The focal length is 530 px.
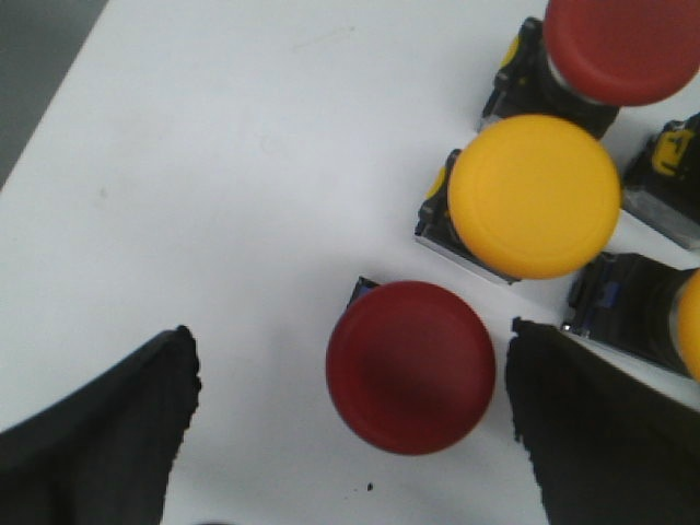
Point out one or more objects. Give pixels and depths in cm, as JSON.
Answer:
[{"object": "white table", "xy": [220, 164], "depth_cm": 20.1}]

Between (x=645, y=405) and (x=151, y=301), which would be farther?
(x=151, y=301)

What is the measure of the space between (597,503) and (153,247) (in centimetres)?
16.5

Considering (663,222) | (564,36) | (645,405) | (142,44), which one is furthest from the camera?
(142,44)

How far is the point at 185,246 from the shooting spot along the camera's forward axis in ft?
0.652

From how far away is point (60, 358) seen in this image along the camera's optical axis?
19.6cm

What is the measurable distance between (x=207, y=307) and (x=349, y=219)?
0.061 metres

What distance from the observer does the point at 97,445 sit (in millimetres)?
76

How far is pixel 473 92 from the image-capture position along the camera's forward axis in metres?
0.201

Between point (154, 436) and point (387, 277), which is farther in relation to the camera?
point (387, 277)

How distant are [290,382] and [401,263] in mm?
59

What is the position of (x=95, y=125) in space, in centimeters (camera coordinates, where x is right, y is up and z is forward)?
(-9.6, 4.3, 20.4)

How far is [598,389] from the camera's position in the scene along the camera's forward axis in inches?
3.32

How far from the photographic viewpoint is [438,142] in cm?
19.9

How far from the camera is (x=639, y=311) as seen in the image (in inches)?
6.04

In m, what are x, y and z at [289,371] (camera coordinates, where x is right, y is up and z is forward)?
(-0.022, -0.048, 0.194)

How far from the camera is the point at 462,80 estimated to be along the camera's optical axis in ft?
0.661

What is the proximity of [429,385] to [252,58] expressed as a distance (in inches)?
5.64
